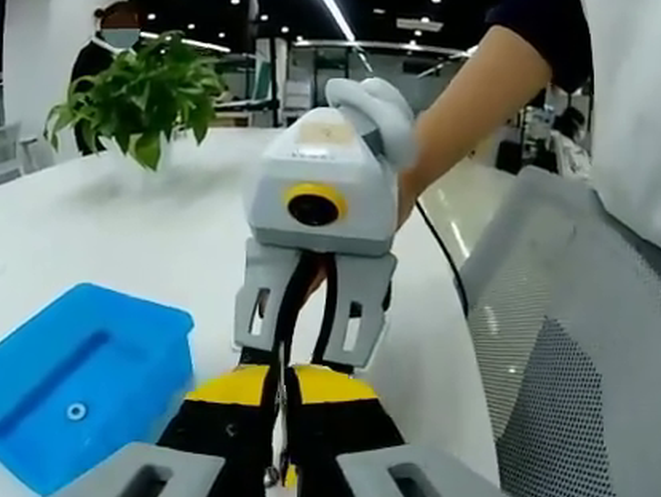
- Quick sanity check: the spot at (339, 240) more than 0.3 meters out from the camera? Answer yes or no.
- no
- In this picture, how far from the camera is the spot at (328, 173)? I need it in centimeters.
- Maybe 13.3 centimeters.
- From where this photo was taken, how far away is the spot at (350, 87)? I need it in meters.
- About 0.150 meters.
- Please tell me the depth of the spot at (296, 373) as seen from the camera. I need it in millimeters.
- 110 millimeters from the camera.
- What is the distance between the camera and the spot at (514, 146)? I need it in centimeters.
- 469.9 centimeters or so.
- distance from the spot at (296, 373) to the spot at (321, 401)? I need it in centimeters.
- approx 2.5 centimeters
